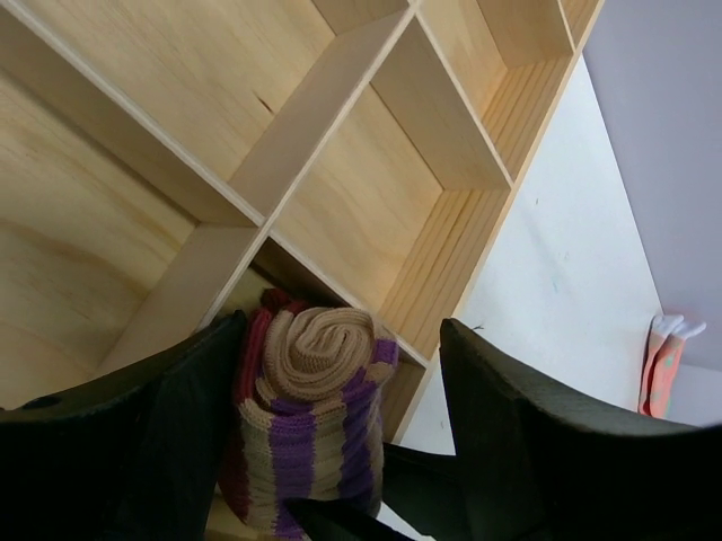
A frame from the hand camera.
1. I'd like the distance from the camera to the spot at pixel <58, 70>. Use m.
I'd say 0.113 m.
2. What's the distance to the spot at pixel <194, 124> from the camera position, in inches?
About 6.6 in from the camera.
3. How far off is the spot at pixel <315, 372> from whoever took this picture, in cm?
Roughly 14.5 cm.
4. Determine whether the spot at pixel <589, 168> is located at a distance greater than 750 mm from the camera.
no
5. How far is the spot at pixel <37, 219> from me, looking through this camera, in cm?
13.9 cm.
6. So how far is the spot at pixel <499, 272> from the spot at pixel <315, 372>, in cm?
It's about 22.8 cm.
